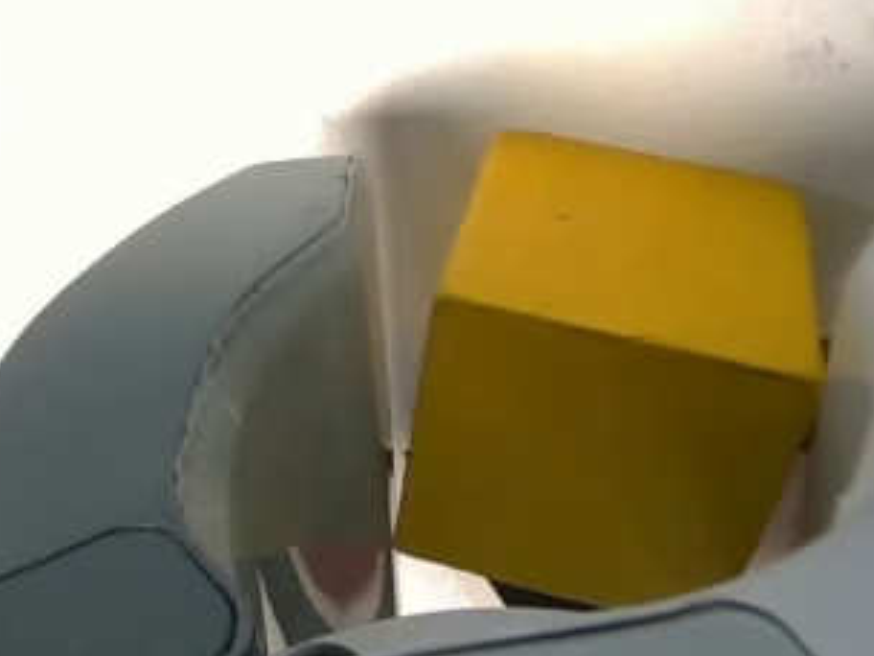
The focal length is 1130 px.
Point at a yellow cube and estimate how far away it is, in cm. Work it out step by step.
Position in the image: (619, 384)
Edge pixels: (430, 341), (808, 416)
Size in the image = sqrt((808 - 430)**2 + (416 - 341)**2) = 385 px
True size ~ 3.7 cm
Depth = focal length * true size / size in the image = 1130 * 3.7 / 385 = 10.9 cm
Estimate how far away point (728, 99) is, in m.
0.138
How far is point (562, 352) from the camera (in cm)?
11.2
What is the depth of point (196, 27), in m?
0.153
